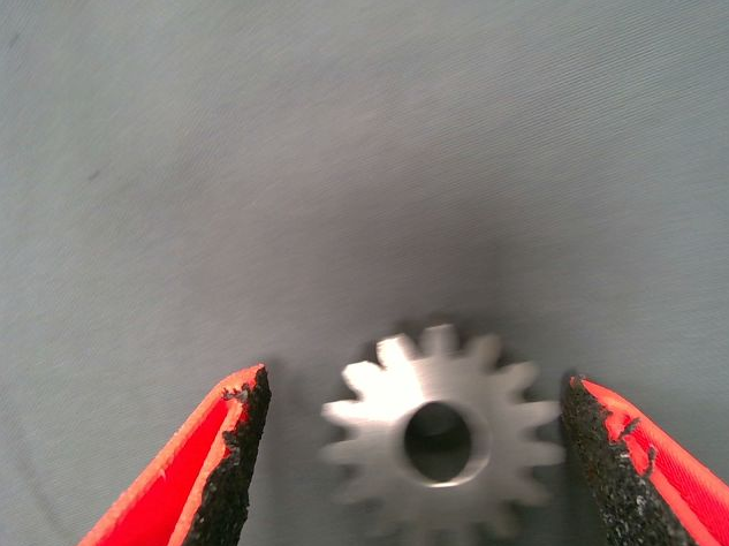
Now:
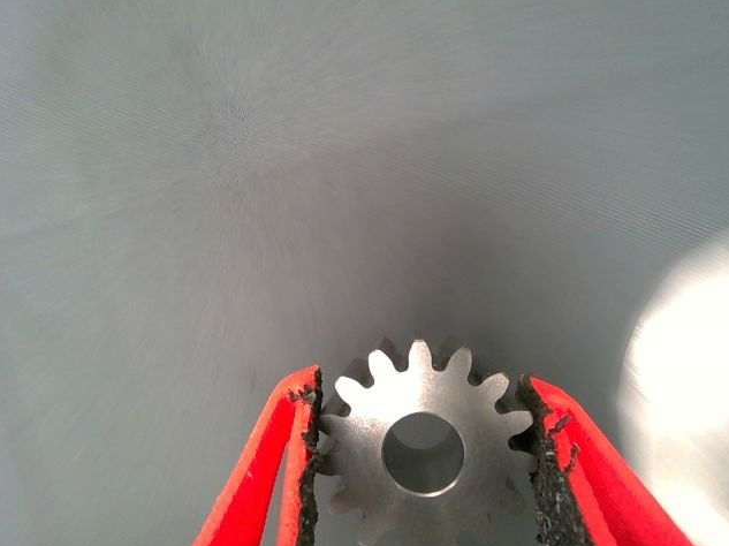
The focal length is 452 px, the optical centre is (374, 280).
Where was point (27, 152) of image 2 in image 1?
[82, 290]
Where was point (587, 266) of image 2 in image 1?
out of view
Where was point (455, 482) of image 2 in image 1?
moved
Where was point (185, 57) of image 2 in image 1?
[333, 223]
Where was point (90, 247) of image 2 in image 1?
[129, 439]
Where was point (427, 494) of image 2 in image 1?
moved
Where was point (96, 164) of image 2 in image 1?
[169, 332]
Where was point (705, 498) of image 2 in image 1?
out of view
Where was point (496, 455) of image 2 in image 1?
moved
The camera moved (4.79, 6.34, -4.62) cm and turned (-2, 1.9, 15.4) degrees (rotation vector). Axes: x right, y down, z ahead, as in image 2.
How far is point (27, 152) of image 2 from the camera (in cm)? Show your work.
Same point in image 1: (82, 290)
Lens distortion: small
With the camera's turn undone = (82, 290) rotated by (2, -1.9, -15.4) degrees = (73, 355)
Shift in y = 355 - 152 = 203 px
Pixels from centre = 355 - 280 = 75 px
Depth = (focal length * move down - pixels from centre * move ahead) / shift = (452 * 6.34 - 75 * (-4.62)) / 203 = (2865.68 - (-346.5)) / 203 = 3212.18 / 203 = 15.8 cm
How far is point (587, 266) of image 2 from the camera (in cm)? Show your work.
Same point in image 1: out of view, so can't triangulate
Estimated depth ≈ 15.8 cm
